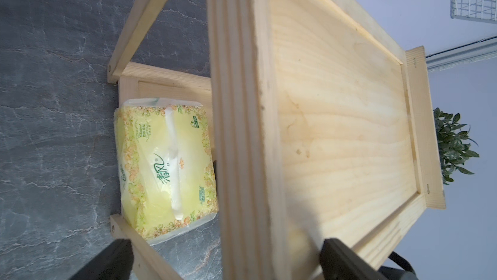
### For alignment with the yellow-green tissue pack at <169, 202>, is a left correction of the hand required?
yes

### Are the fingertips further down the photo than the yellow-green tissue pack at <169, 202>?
yes

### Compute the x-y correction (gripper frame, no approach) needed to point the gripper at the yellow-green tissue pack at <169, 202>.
5.4 cm left and 6.1 cm down

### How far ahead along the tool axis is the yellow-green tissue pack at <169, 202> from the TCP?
9.2 cm

